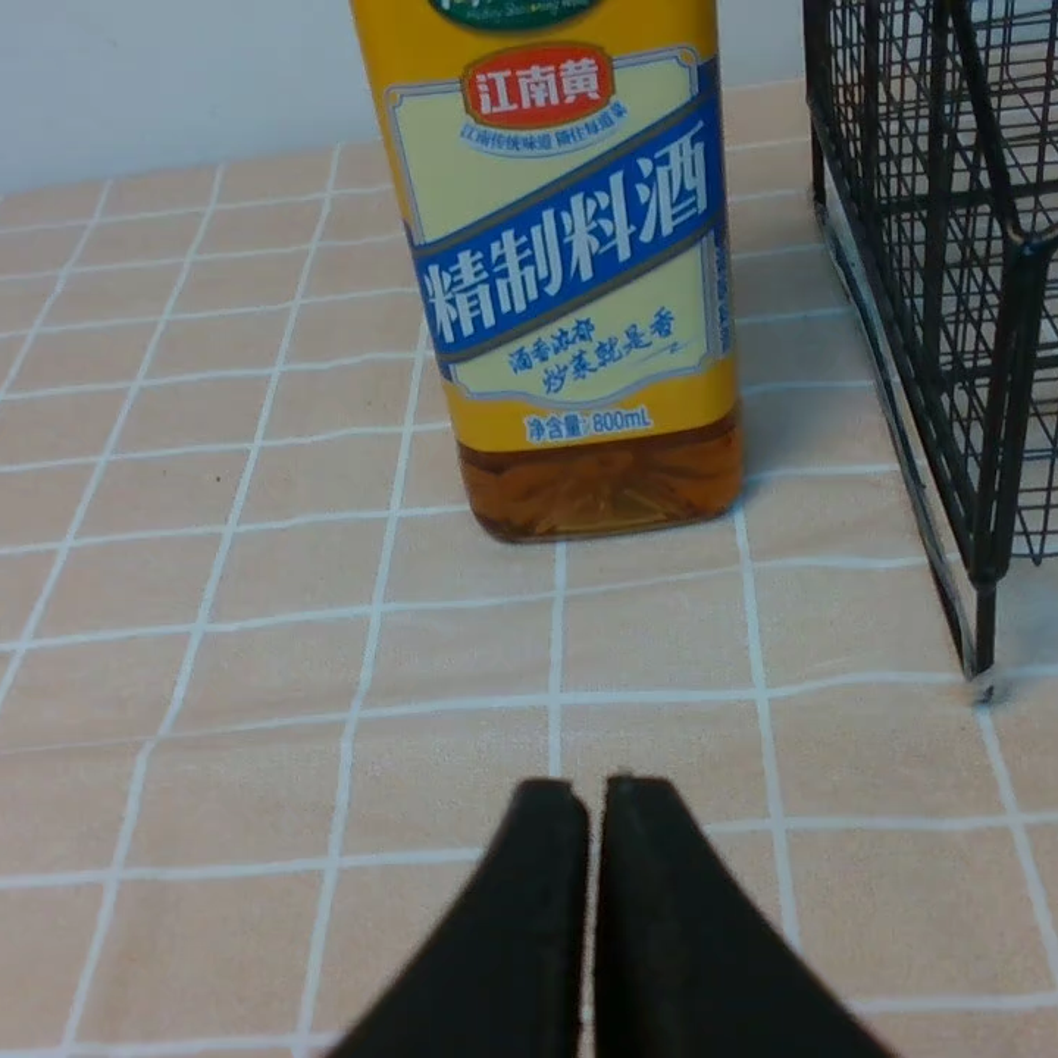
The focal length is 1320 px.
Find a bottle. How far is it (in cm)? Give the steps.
Position in the image: (550, 97)
Endpoints: (416, 272), (728, 253)
Size in pixels = √((728 − 416)² + (272 − 253)²) = 313 px
Physical size ≈ 7.2 cm
Depth = focal length × physical size / size in pixels = 1320 × 7.2 / 313 = 30.4 cm
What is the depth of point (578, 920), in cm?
9.0
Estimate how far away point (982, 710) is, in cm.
29.4
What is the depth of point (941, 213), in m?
0.271
